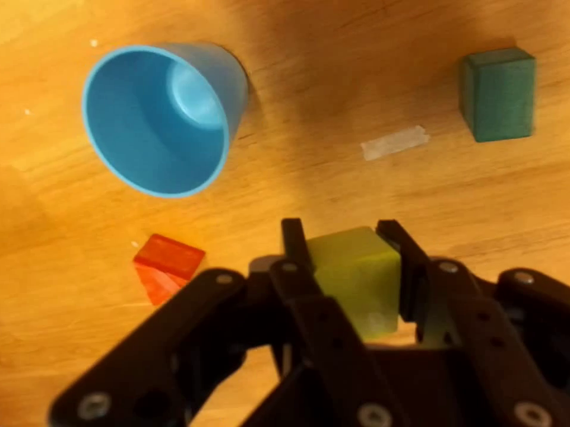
Input: Find a red triangular block and give the pixel.
Output: (170, 261)
Input: Distance of the point at (308, 41) from camera < 0.4 metres?
Output: Yes.
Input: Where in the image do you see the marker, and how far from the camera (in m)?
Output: Marker not visible.
Input: How long would a straight line from the dark green block seen at (504, 98) to the point at (461, 90) be? (Unit: m)
Output: ~0.033 metres.
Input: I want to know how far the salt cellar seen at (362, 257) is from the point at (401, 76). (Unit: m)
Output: Can't see any salt cellar.
Input: Check whether the camera can see a yellow block.
Output: Yes.
